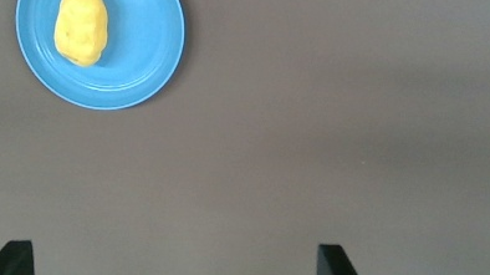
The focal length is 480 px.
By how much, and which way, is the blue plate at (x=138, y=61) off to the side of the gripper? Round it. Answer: left: 7 cm
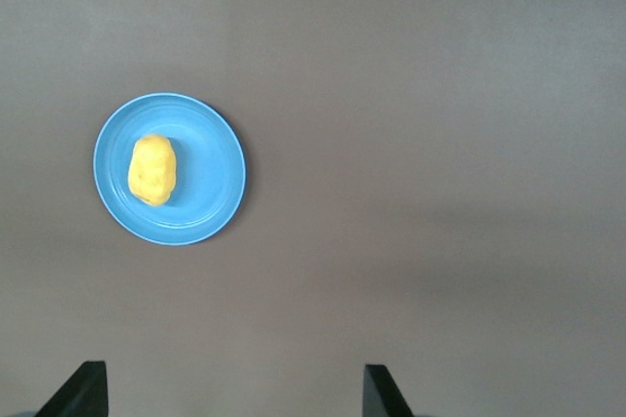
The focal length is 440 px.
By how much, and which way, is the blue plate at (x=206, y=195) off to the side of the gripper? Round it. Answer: left: 7 cm
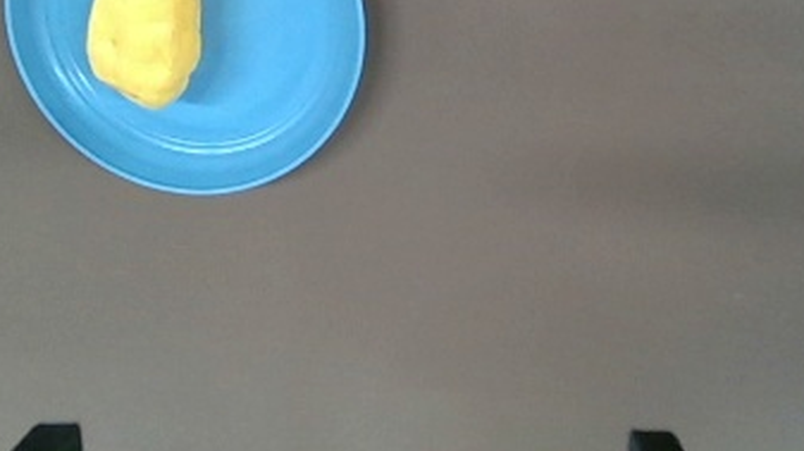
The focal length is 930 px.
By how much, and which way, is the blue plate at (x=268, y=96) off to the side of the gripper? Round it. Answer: left: 8 cm
